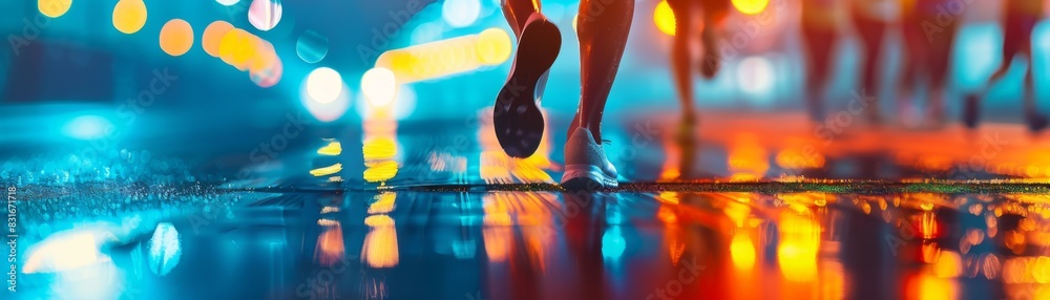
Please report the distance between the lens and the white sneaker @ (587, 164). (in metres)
The image puts the white sneaker @ (587, 164) at a depth of 1.64 meters.
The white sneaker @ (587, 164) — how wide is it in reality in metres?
The real width of the white sneaker @ (587, 164) is roughly 0.09 meters.
